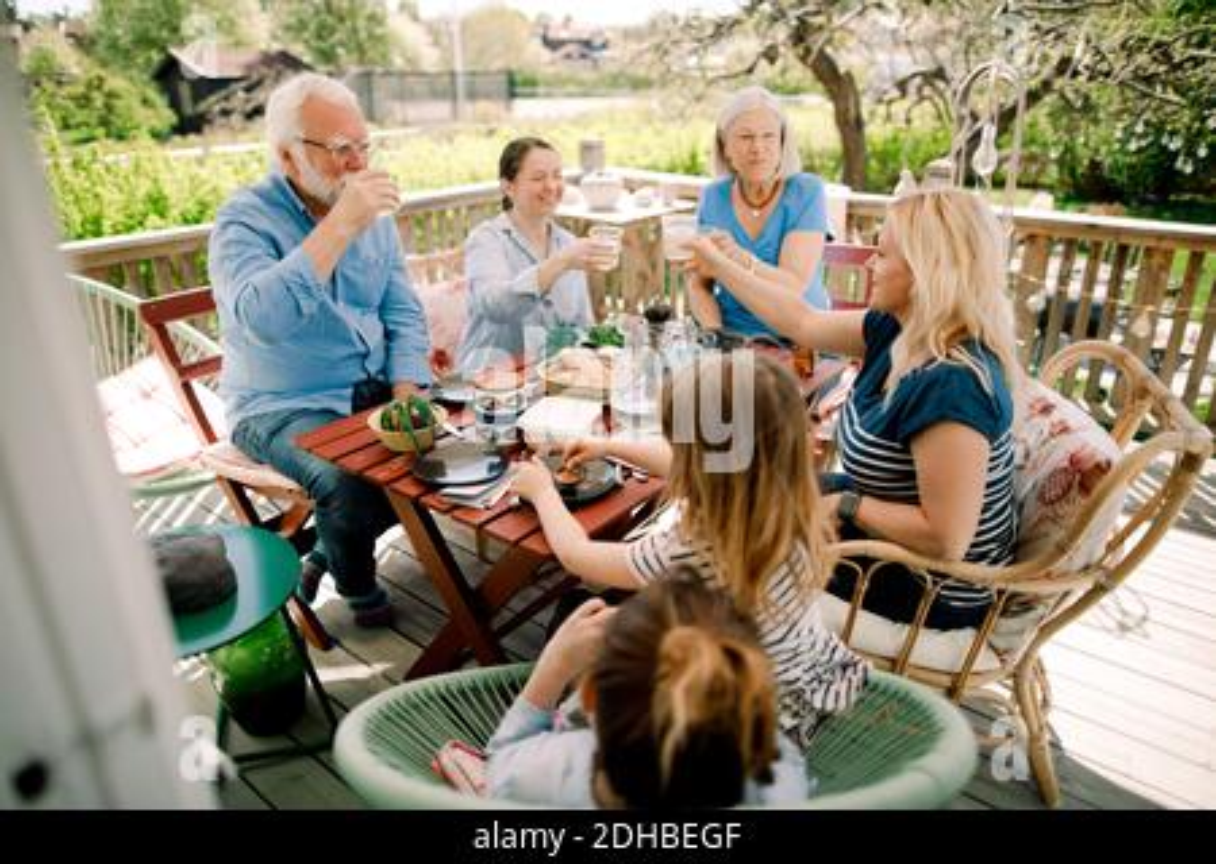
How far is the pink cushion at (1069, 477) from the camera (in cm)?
165.5
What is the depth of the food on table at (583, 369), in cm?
216.1
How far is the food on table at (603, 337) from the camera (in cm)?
233.8
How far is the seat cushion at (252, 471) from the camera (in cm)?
240.0
